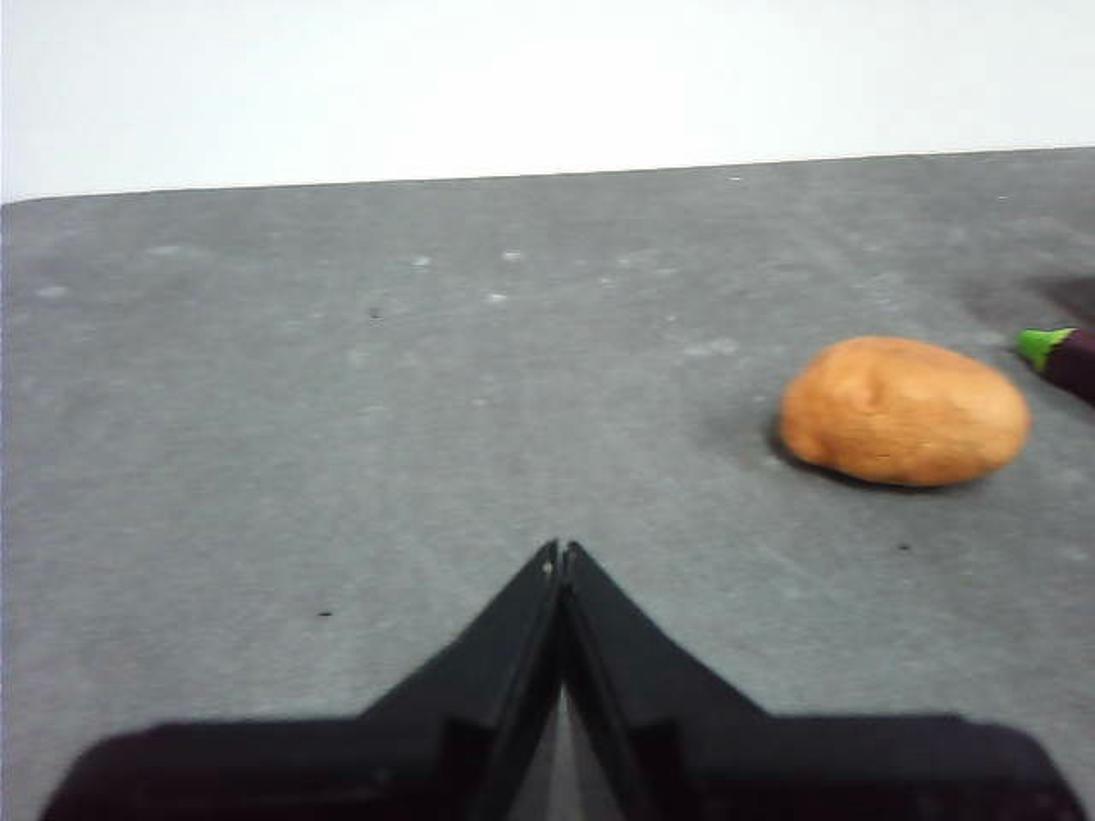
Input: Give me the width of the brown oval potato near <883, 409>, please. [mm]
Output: 60 mm
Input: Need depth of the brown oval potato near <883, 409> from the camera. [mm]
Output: 305 mm
